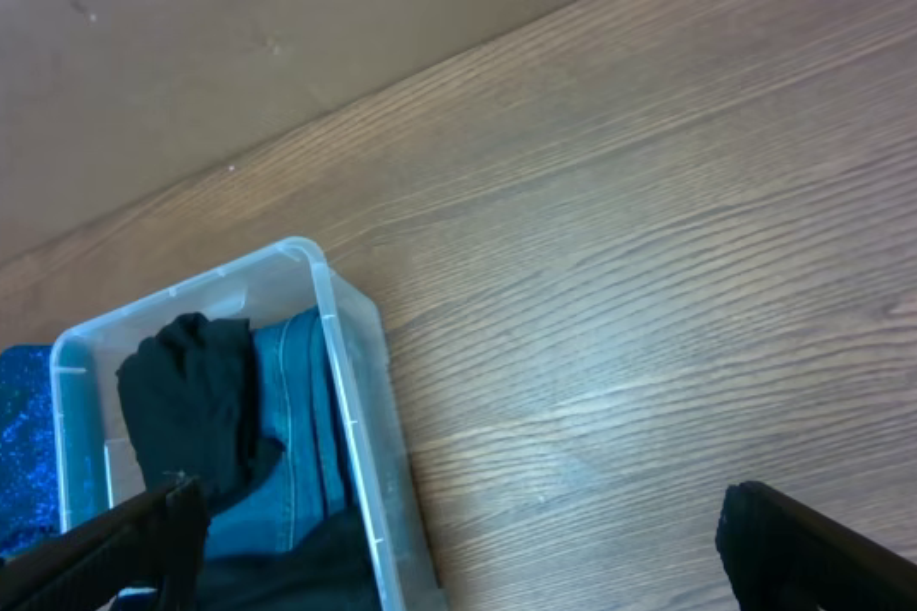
Input: what sideways move puts the gripper in line with the container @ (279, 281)? Report lengths in mm. Roughly is fine.
Output: 157 left
Input: In the direction the gripper is pointing, how far off is the black garment @ (187, 379)? Report lengths in mm. Roughly is fine. Digits only.
Output: 319
Input: gripper has to go right for the black garment @ (187, 379)? Return a boolean.
Output: False
Input: how far do I still have to push forward to be even with the container
Report lengths in mm. Roughly is fine. Digits only.
Output: 362
Input: To get my fingers lined up with the blue cloth @ (305, 493), which way and how far do I move sideways? Report lengths in mm. Roughly is fine.
Output: 132 left
